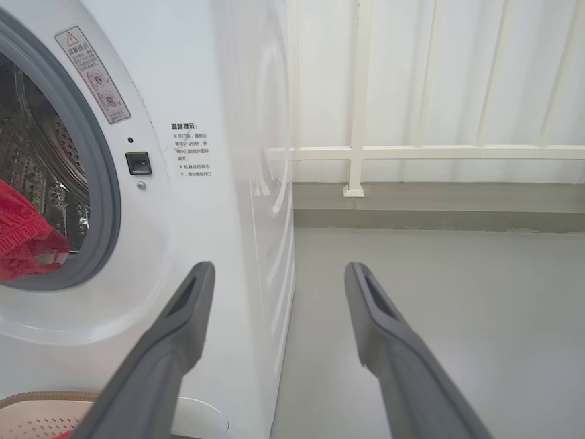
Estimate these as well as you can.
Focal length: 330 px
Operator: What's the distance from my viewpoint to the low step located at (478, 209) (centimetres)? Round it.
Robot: 113cm
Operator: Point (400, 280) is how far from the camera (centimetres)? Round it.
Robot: 92cm
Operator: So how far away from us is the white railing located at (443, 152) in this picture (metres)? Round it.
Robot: 1.19m
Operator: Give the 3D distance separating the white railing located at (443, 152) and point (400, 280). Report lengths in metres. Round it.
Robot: 0.53m
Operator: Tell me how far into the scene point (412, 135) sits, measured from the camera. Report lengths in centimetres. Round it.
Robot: 127cm
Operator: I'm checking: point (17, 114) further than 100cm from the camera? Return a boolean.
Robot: false
